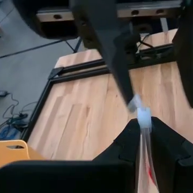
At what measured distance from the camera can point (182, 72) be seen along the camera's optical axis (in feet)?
0.42

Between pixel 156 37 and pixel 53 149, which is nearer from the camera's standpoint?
pixel 53 149

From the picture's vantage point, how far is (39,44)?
3.45 metres

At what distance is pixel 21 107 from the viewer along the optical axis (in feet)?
7.94

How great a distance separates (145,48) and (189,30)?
22.33 inches

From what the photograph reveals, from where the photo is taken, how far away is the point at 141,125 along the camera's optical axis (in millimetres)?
94

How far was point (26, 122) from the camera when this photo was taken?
0.67m

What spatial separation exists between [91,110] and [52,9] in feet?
1.53

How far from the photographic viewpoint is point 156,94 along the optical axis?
0.51 m

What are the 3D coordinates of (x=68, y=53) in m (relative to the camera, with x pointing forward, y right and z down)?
(2.776, -0.405, -0.659)

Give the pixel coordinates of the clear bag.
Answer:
(142, 115)

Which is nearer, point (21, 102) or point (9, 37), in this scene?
point (21, 102)

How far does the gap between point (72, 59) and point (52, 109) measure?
27.1 cm

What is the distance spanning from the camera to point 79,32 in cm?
13.5

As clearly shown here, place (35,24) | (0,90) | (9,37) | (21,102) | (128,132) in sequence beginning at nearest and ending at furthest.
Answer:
(128,132) → (35,24) → (21,102) → (0,90) → (9,37)

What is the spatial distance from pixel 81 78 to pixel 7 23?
5281 millimetres

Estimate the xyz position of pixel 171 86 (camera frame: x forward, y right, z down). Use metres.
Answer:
(0.499, 0.227, -0.032)

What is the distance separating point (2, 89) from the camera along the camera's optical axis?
295.7 centimetres
